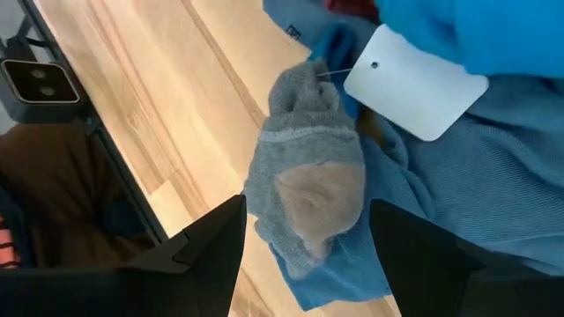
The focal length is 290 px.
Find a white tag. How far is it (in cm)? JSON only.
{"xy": [414, 84], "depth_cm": 11.8}
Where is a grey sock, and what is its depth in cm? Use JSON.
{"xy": [307, 180], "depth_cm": 11.6}
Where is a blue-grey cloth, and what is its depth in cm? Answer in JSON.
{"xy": [493, 202], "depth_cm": 12.1}
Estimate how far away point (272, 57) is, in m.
0.18
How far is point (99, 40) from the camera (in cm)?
25.0
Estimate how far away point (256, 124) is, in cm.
19.6
